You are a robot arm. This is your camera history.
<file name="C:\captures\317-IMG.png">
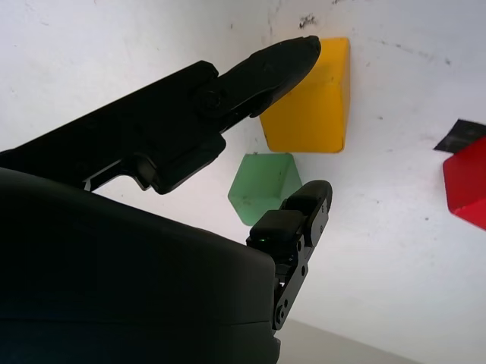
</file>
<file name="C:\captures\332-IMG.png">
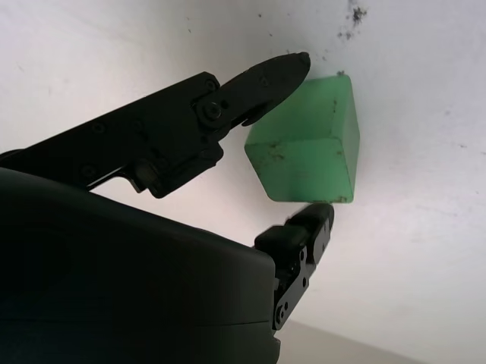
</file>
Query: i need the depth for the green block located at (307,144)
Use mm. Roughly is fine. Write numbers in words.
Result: One hundred thirty-seven millimetres
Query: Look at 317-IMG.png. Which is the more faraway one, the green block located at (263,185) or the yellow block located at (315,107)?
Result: The green block
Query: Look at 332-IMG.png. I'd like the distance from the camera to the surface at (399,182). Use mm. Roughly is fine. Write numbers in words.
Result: Two hundred eleven millimetres
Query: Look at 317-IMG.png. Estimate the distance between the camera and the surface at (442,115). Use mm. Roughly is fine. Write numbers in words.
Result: One hundred ninety-three millimetres
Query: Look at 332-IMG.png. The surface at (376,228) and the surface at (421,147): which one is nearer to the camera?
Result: The surface at (421,147)
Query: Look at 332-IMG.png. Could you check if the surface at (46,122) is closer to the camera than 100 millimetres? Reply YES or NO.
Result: NO
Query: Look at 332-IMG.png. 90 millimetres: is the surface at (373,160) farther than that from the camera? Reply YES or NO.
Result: YES
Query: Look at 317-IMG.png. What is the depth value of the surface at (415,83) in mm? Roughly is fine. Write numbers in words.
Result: One hundred eighty-one millimetres
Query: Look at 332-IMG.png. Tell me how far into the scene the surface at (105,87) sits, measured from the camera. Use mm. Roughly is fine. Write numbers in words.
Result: Two hundred twenty-one millimetres
